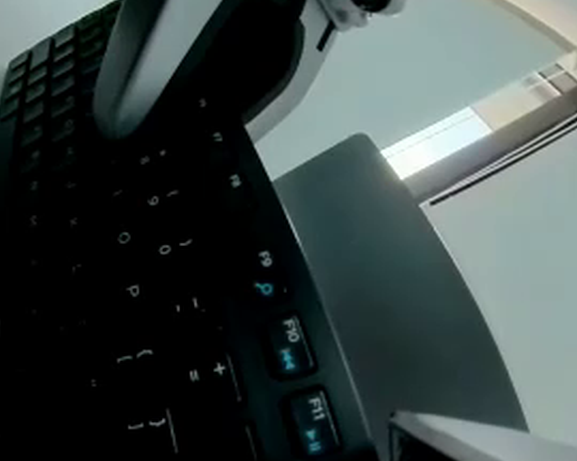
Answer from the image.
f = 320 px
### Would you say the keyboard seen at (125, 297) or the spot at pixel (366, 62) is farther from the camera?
The spot at pixel (366, 62) is the farther one.

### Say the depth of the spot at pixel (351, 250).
Maybe 0.48 m.

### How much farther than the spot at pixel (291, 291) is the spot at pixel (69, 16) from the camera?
by 0.17 m

